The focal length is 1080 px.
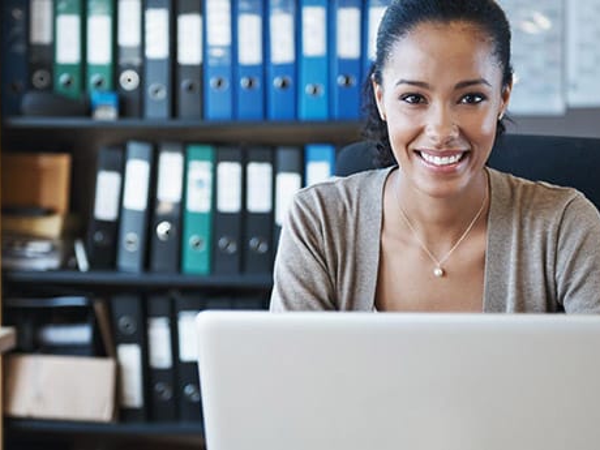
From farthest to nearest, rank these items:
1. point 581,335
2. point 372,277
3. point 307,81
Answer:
1. point 307,81
2. point 372,277
3. point 581,335

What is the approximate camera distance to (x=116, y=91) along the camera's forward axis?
9.14 ft

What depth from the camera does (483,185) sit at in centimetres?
147

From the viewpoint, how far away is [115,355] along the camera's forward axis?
2872 mm

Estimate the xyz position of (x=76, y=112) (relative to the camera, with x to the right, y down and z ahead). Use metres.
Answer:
(-0.58, -0.29, 2.78)

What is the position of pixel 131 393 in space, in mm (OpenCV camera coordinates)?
(-451, 450, 2860)

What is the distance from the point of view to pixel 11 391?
285 cm

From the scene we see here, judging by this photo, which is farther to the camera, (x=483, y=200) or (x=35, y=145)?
(x=35, y=145)

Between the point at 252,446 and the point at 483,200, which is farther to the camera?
the point at 483,200

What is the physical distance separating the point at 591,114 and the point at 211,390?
2422 millimetres

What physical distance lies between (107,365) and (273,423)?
210 centimetres

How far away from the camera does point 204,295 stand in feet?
9.34

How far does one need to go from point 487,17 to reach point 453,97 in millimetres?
122

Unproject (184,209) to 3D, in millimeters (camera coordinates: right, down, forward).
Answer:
(-300, -41, 2785)

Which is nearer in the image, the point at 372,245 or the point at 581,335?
the point at 581,335

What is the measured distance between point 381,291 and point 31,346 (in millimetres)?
1680

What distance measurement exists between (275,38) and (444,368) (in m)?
2.04

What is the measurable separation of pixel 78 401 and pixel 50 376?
10 cm

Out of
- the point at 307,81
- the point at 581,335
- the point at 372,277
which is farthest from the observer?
the point at 307,81

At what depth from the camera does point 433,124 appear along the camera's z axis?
1.35 metres

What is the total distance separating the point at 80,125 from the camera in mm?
2814

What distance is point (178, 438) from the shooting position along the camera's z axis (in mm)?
3160

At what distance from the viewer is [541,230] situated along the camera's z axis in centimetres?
142
